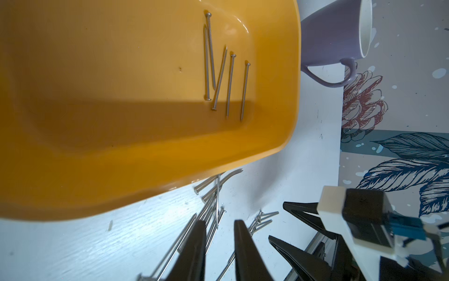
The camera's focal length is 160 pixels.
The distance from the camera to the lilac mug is 0.216 meters.
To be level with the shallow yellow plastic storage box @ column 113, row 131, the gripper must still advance 0.051 meters.
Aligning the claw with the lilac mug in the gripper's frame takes 0.157 meters to the right and 0.113 meters up.
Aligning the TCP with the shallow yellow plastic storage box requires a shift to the left.
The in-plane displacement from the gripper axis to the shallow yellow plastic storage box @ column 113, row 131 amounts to 0.086 meters to the left and 0.036 meters up.
